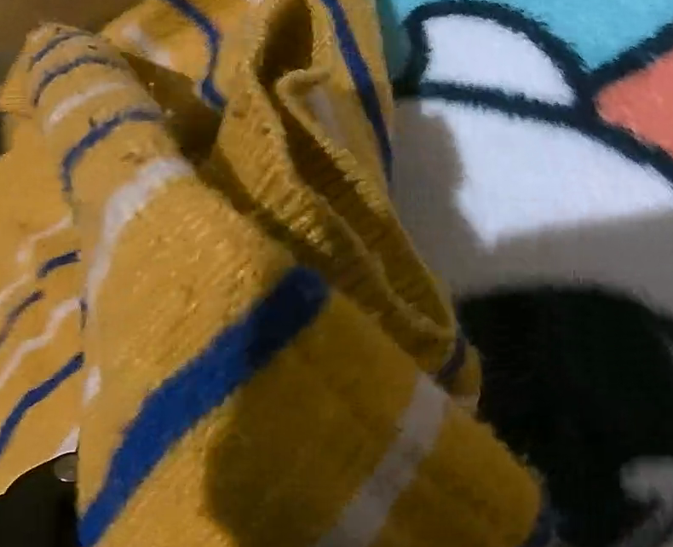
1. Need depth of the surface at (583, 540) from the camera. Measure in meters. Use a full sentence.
The surface at (583, 540) appears at a camera distance of 0.105 meters.
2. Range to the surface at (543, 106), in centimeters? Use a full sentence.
The surface at (543, 106) has a depth from the camera of 12.8 centimeters.
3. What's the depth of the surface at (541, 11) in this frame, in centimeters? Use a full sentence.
The surface at (541, 11) lies at roughly 13.0 centimeters from the camera.
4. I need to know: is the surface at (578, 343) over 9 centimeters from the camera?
yes
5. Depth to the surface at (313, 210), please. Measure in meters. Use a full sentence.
Along the camera's viewing axis, the surface at (313, 210) is 0.090 meters out.
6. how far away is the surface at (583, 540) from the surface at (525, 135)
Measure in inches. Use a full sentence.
In the real scene, the surface at (525, 135) and the surface at (583, 540) are separated by 4.0 inches, point to point.
